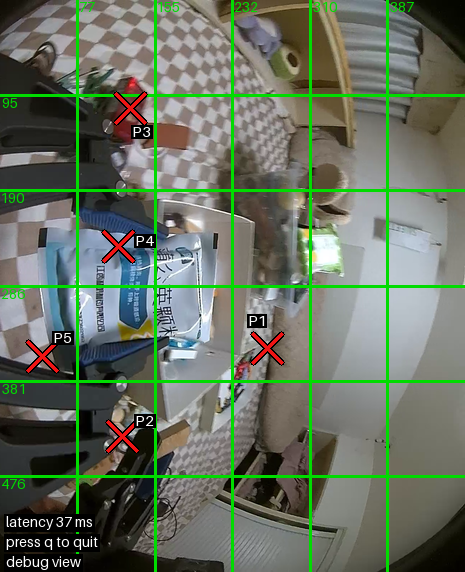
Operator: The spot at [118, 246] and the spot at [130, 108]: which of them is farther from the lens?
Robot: The spot at [130, 108]
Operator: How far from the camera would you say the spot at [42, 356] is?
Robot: Around 201 mm
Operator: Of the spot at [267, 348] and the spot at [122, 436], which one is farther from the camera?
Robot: The spot at [267, 348]
